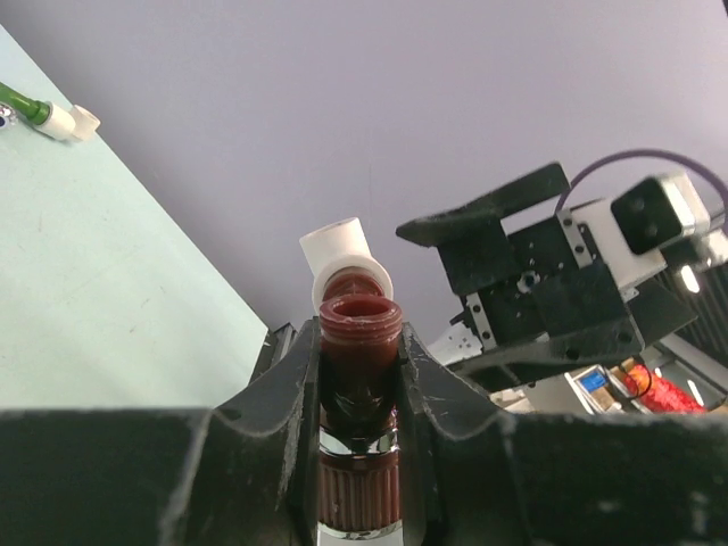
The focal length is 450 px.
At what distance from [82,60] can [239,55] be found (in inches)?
9.60

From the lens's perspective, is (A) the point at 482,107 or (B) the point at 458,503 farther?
(A) the point at 482,107

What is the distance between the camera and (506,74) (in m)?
0.722

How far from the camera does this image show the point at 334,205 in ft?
2.577

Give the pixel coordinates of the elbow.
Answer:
[342, 259]

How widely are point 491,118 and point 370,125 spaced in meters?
0.205

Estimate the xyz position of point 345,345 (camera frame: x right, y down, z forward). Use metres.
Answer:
(-0.006, 0.018, 0.117)

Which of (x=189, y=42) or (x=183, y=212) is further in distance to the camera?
(x=183, y=212)

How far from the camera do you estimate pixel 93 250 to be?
1.636ft

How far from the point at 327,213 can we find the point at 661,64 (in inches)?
23.96

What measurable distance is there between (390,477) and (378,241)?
69.2 centimetres

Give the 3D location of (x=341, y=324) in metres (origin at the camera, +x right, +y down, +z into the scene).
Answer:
(-0.007, 0.013, 0.116)

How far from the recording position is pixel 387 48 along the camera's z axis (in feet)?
2.305

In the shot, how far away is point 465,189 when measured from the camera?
78.6 cm

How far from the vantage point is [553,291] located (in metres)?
0.286

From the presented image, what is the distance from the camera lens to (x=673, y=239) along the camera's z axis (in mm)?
257

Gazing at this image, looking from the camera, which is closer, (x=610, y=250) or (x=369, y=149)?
(x=610, y=250)

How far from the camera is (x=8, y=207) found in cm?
42.7
